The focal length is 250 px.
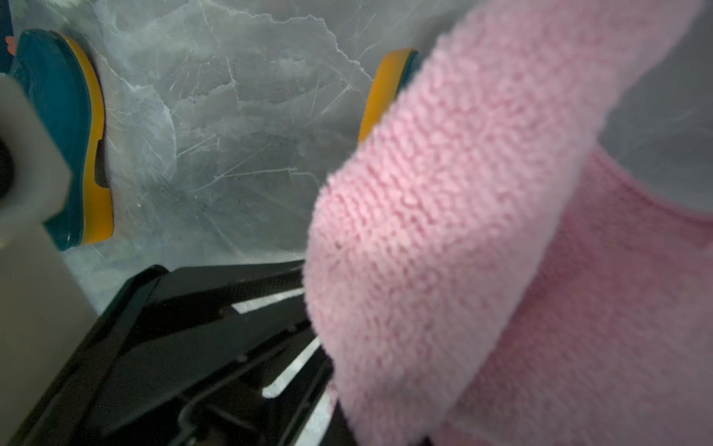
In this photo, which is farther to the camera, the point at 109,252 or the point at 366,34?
the point at 109,252

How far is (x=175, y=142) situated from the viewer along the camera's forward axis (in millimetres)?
255

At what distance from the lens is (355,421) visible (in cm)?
6.9

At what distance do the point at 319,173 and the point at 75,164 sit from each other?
0.319m

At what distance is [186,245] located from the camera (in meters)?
0.262

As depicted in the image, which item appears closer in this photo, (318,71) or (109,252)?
(318,71)

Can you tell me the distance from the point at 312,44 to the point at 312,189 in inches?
3.88

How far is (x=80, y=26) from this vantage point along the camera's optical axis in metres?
0.311

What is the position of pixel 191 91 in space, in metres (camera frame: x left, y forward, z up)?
(0.168, 0.239, 0.113)

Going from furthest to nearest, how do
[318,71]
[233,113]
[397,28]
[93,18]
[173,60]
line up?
[93,18]
[173,60]
[233,113]
[318,71]
[397,28]

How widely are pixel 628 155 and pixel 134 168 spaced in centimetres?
43.0

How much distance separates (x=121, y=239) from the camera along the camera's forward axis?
31.4cm

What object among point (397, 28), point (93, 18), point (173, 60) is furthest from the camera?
point (93, 18)

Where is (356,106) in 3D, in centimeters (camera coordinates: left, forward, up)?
(0.6, 17.3, 7.1)

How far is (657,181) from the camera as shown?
116 mm

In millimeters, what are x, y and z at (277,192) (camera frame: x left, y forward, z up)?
(74, 207, 20)

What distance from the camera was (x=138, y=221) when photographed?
0.295 meters

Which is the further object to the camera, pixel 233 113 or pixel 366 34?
pixel 233 113

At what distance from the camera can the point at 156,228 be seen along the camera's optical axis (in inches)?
11.07

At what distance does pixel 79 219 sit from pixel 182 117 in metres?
0.187

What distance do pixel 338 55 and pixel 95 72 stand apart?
0.343m

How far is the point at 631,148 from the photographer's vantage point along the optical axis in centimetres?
11.9

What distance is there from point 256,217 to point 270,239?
23 mm
